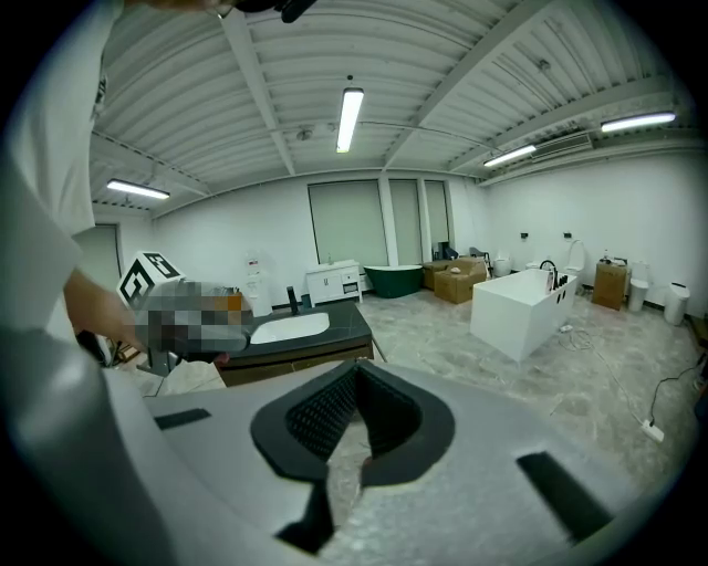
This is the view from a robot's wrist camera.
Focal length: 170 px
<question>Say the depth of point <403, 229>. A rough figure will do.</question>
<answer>About 388 cm</answer>
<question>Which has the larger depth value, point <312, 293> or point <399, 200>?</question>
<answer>Point <399, 200></answer>
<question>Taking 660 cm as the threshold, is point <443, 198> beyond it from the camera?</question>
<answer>No</answer>
